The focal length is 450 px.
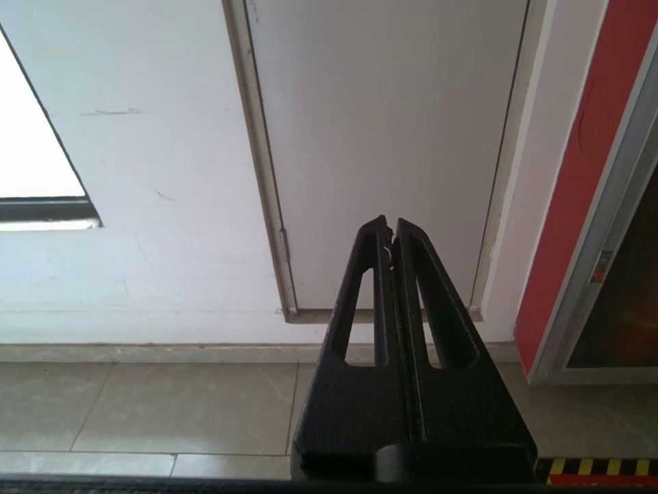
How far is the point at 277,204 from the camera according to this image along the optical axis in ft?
3.521

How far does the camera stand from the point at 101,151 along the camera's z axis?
98.7cm

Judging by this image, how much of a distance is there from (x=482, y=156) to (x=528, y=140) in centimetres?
10.1

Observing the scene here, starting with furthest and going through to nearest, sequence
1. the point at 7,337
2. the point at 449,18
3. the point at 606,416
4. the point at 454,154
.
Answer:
the point at 7,337 > the point at 606,416 > the point at 454,154 > the point at 449,18

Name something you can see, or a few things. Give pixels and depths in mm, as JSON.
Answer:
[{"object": "white door", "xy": [384, 137], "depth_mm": 944}, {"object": "tiled floor", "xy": [116, 405], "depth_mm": 1316}]

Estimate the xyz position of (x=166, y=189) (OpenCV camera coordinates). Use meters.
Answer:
(-0.368, -0.130, 1.034)

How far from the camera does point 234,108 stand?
900 mm

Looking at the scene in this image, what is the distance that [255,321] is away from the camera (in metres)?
1.297

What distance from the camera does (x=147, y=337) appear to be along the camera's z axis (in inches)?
54.46

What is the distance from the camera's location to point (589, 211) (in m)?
0.785

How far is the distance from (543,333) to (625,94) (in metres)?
0.554

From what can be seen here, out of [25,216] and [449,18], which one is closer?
[449,18]

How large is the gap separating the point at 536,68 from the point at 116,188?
0.925 metres

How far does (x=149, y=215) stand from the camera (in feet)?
3.565

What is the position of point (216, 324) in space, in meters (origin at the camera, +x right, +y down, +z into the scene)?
(-0.325, 0.226, 1.318)

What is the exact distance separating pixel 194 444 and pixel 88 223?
2.092ft

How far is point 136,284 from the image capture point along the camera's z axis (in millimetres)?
1239

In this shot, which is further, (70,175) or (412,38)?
(70,175)
